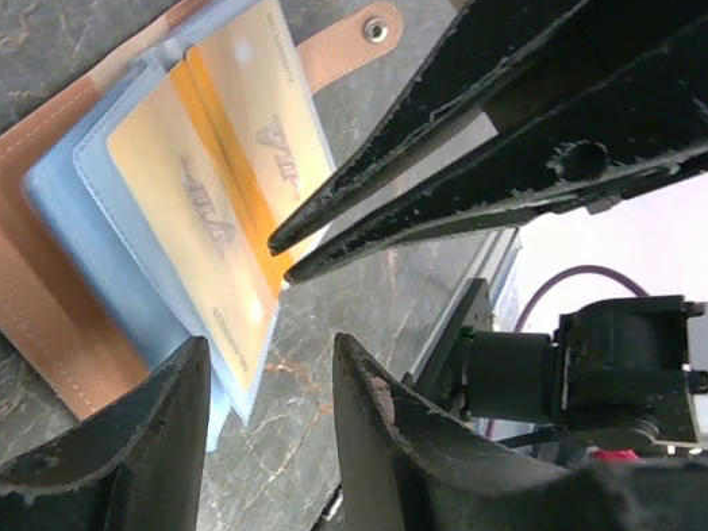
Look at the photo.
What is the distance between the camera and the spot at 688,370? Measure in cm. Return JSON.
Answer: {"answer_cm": 34.5}
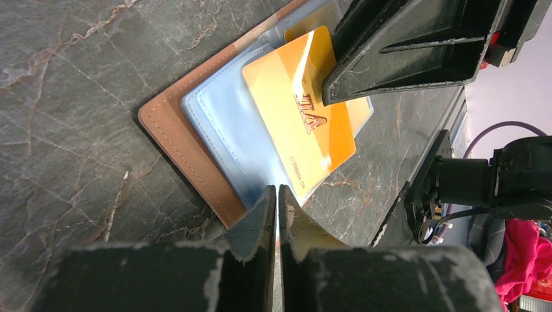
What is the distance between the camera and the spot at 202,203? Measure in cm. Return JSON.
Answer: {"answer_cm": 13.0}
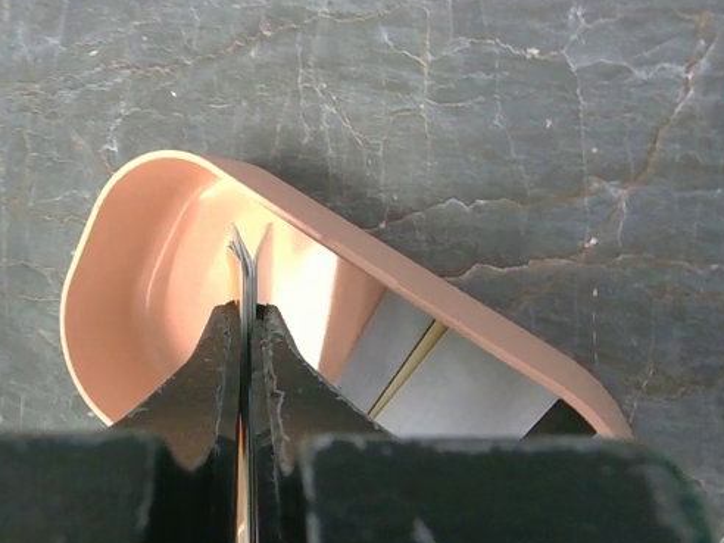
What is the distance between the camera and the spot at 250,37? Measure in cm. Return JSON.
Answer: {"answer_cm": 23.3}
